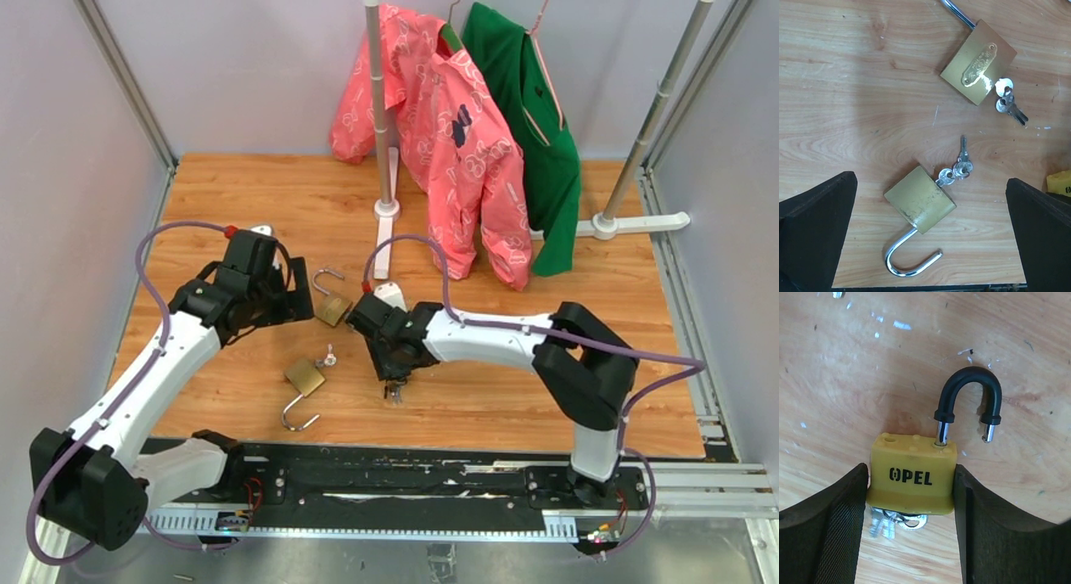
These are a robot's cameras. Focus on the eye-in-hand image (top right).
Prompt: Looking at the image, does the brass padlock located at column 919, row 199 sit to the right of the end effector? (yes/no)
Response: No.

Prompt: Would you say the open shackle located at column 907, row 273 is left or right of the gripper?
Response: left

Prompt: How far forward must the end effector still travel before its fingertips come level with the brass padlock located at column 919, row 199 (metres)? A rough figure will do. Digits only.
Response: 0.06

